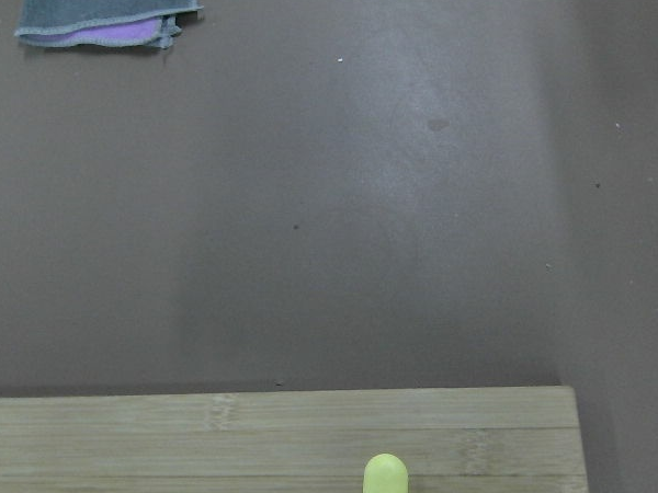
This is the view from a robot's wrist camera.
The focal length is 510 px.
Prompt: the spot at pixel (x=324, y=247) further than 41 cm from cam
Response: No

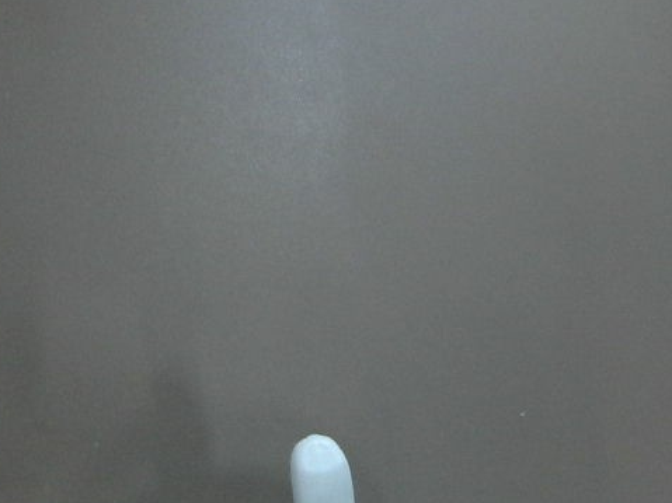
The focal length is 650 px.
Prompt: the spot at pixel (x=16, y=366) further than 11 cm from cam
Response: Yes

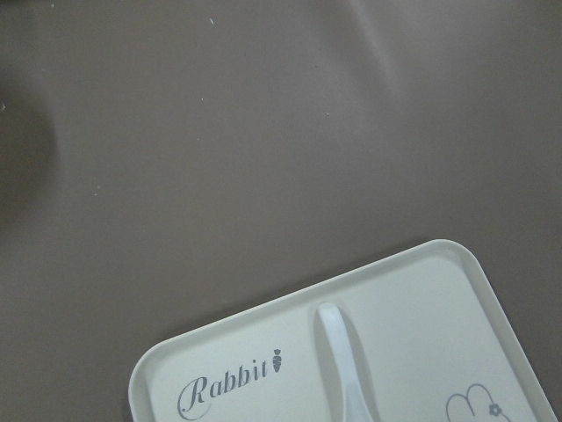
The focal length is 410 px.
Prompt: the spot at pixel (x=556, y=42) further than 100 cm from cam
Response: No

